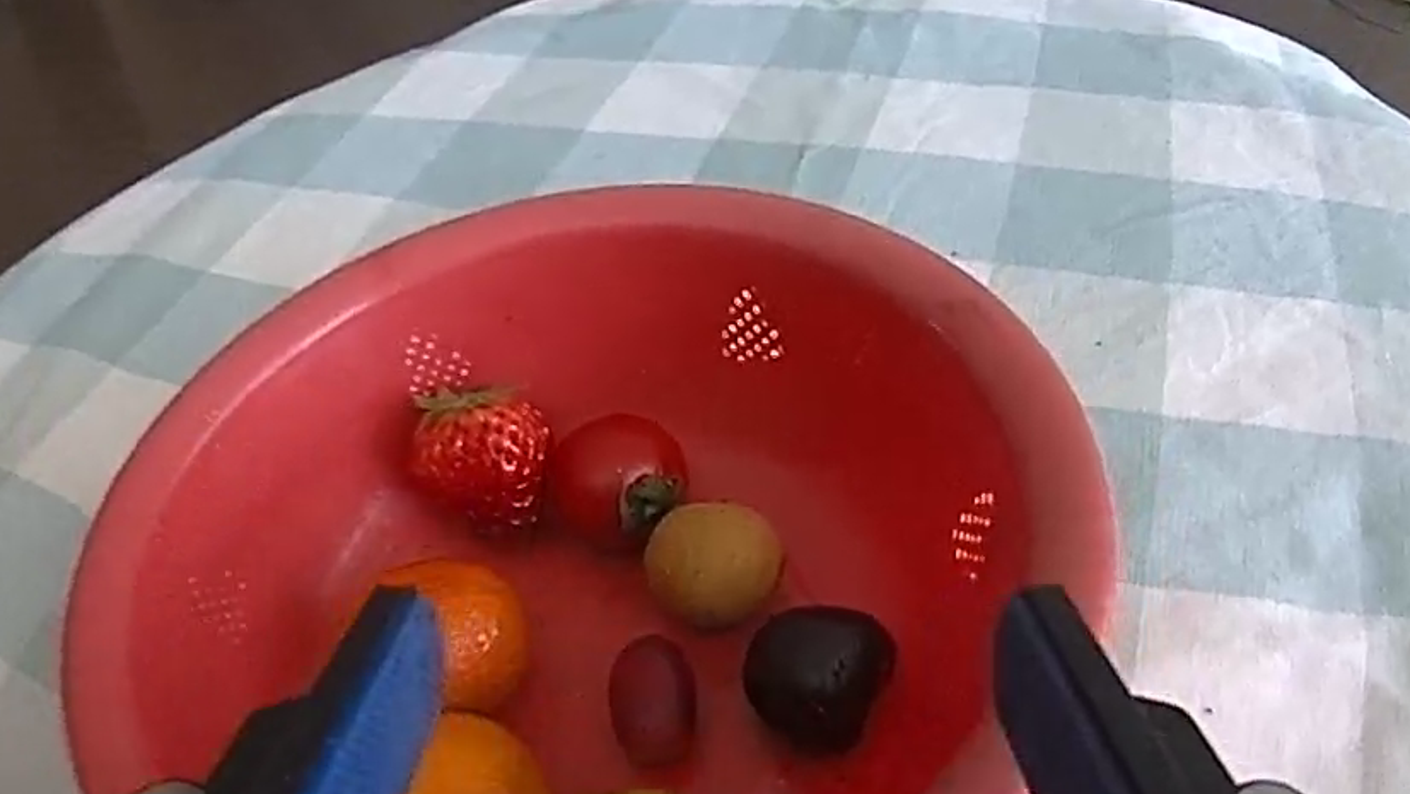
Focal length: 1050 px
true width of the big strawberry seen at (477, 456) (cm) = 3.1
